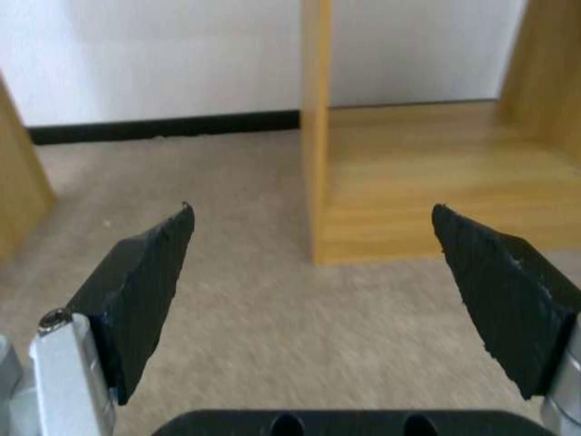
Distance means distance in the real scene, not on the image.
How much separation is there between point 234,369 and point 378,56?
752mm

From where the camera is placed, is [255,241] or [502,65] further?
[502,65]

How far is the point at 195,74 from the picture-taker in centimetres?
86.5

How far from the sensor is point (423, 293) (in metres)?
0.501

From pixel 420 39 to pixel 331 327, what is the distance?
70.3cm

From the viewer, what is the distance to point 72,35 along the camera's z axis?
810 mm

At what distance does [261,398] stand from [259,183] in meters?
0.431

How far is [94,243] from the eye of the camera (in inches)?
24.59

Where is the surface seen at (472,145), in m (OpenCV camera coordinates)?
(0.408, -0.120, 0.654)

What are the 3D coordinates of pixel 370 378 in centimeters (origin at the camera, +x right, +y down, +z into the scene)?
(11.3, 17.1, 41.1)

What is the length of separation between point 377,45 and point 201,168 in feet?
1.844

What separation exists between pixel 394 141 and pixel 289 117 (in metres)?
0.360

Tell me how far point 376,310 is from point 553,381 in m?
0.422

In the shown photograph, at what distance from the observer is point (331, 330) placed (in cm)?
46.4

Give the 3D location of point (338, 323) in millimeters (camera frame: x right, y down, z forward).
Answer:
(77, 129, 471)

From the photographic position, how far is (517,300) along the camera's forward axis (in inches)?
3.30

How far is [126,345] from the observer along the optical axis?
8.0 centimetres

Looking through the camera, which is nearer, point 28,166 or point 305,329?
point 305,329

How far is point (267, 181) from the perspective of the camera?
0.756 meters

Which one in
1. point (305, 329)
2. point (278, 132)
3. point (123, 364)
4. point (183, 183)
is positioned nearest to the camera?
point (123, 364)

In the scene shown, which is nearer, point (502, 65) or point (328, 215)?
point (328, 215)

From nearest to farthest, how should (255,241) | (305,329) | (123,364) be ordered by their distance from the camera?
(123,364), (305,329), (255,241)

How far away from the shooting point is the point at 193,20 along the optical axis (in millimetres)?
803
